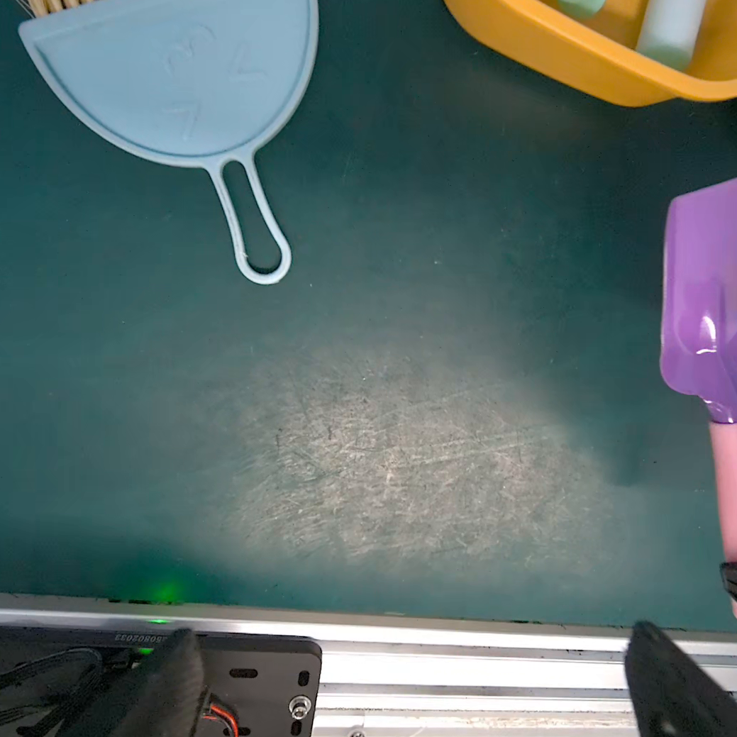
gripper to the dustpan near (181, 69) move?? left right up down fwd back
Round it. Answer in a sentence.
Answer: The TCP reaches the dustpan near (181, 69) after a tool-frame translation of 10 centimeters left, 10 centimeters up and 17 centimeters forward.
